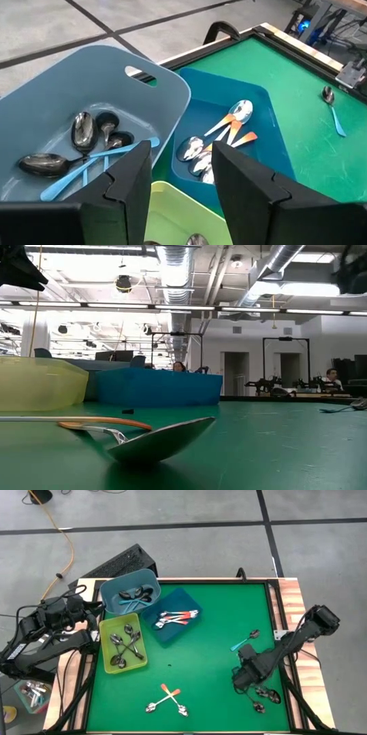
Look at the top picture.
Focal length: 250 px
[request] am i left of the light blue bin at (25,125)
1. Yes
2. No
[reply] 2
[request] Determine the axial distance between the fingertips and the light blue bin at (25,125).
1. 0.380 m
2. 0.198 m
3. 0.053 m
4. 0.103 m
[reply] 2
